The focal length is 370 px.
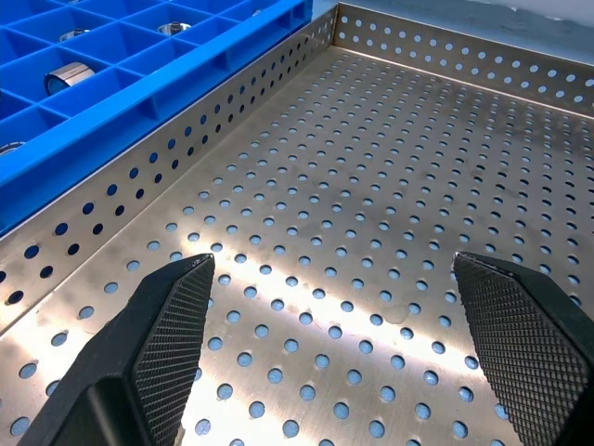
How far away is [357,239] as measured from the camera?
22.9cm

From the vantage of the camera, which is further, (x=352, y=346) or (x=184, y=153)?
(x=184, y=153)

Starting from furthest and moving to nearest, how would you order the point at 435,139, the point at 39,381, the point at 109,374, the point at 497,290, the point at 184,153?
the point at 435,139
the point at 184,153
the point at 39,381
the point at 497,290
the point at 109,374

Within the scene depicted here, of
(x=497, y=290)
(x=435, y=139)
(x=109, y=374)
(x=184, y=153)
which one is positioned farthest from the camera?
(x=435, y=139)

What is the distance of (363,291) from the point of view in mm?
203

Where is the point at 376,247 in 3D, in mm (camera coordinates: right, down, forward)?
(52, 16, 225)

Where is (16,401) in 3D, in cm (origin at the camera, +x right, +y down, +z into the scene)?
(-11.6, 7.6, 15.4)

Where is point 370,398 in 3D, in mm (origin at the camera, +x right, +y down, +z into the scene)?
(36, 80, 166)

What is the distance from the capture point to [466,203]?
0.849 ft

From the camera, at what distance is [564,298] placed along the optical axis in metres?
0.070

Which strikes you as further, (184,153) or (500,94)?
(500,94)

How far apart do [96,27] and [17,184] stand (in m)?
0.189

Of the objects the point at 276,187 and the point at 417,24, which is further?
the point at 417,24

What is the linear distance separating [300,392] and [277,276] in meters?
0.063

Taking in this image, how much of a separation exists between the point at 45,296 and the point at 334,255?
0.156 meters

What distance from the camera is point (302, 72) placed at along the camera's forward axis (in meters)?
0.365

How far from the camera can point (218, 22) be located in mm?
333

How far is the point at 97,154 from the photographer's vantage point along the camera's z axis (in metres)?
0.193

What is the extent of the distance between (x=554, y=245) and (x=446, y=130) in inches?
5.14

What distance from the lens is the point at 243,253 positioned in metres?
0.215

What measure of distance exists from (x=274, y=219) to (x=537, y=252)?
17.2 cm

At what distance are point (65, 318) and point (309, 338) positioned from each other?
12.2 centimetres

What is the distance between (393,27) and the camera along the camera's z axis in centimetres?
37.7
